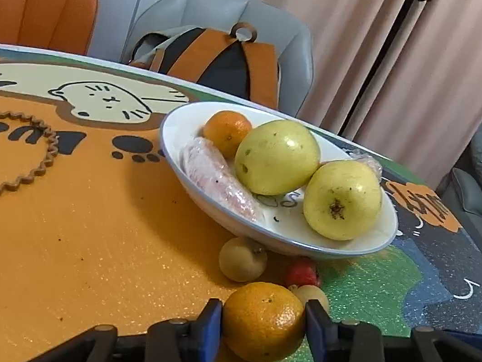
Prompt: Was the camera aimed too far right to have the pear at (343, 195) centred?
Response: no

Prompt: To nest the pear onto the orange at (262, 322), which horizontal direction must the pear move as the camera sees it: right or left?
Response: left

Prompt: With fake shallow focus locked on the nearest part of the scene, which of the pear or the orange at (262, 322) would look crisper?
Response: the orange

